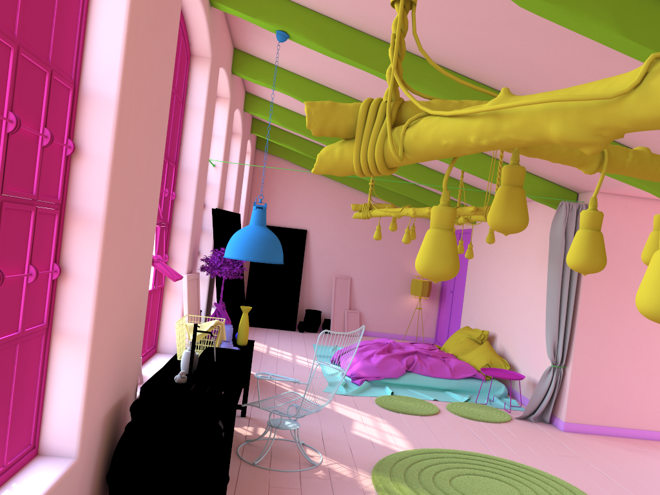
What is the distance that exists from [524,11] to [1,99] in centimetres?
307

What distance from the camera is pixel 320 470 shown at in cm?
483

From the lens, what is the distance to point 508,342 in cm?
887

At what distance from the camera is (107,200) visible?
2.81 meters

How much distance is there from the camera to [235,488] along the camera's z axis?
4300 millimetres

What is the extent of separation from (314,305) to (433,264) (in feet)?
37.8

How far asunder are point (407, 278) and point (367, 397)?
5711 millimetres

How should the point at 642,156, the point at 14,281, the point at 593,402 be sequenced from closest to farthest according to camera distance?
the point at 642,156, the point at 14,281, the point at 593,402

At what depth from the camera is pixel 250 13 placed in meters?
4.87

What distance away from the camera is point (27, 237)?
245 centimetres

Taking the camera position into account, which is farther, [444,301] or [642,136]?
[444,301]

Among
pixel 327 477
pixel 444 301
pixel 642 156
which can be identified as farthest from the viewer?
pixel 444 301

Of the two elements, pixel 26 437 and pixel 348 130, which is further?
pixel 26 437

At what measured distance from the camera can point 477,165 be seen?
711 cm

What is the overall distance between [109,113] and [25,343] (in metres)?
1.15

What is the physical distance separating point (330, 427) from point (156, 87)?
13.1 ft

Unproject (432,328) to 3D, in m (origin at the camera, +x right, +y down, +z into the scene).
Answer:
(2.31, 1.68, 12.93)

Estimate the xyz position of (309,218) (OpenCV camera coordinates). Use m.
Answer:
(-0.46, -0.78, 12.66)

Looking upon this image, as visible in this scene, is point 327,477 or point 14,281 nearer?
point 14,281

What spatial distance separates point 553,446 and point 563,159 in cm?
561

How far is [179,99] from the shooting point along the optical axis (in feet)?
17.0

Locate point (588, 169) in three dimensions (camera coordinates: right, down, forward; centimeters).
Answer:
(71, -23, 156)

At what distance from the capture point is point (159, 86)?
3527 millimetres
